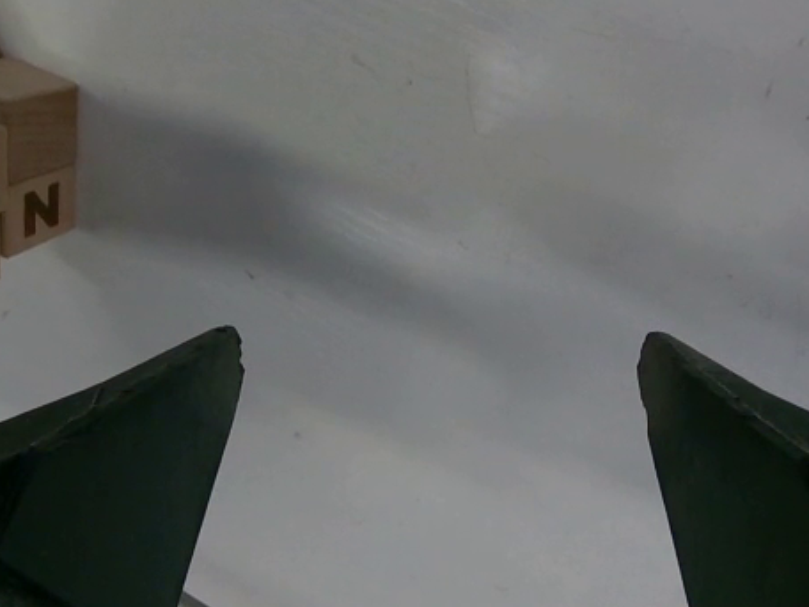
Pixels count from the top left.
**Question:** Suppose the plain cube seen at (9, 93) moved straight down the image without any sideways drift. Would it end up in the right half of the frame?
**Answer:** No

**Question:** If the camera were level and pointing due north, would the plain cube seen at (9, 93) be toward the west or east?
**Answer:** West

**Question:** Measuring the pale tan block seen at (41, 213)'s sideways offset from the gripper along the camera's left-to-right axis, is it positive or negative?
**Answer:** Negative

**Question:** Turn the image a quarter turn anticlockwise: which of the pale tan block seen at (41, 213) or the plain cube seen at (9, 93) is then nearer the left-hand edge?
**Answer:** The plain cube

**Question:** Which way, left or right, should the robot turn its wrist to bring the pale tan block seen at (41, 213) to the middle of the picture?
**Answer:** Left

